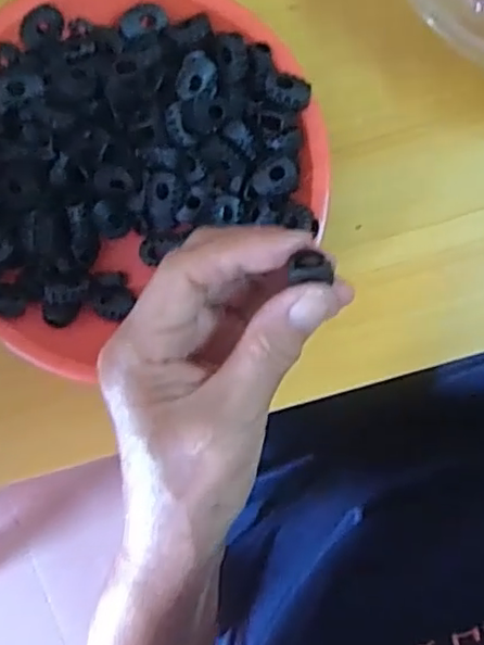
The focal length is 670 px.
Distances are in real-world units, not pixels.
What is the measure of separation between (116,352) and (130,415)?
23 mm

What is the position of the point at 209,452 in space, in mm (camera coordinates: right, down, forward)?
(-11, 46, 246)

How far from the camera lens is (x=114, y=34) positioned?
1.052ft

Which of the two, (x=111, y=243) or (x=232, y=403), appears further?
(x=111, y=243)

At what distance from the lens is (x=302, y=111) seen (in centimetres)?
31.3

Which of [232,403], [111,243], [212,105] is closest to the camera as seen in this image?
[232,403]

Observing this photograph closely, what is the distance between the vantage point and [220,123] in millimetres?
317

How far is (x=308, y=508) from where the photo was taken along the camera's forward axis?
1.515ft

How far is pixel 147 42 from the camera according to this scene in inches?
12.49

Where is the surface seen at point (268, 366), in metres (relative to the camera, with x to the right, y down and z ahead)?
(0.010, 0.015, 0.248)

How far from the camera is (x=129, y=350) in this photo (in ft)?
0.807

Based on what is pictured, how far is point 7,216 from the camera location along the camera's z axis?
337 mm

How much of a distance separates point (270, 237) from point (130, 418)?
0.083m

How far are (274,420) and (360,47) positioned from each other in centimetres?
26.5

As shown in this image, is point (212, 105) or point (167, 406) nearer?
point (167, 406)

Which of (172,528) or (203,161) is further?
(203,161)

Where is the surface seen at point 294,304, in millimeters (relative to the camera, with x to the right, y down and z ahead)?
(19, -7, 241)

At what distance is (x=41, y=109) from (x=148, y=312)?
13.8 centimetres

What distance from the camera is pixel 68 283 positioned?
34.9cm

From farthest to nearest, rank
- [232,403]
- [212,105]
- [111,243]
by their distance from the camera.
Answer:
[111,243] > [212,105] > [232,403]

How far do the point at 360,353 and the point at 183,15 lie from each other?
0.193 meters

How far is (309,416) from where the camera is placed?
479mm

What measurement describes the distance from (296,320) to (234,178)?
11.4cm
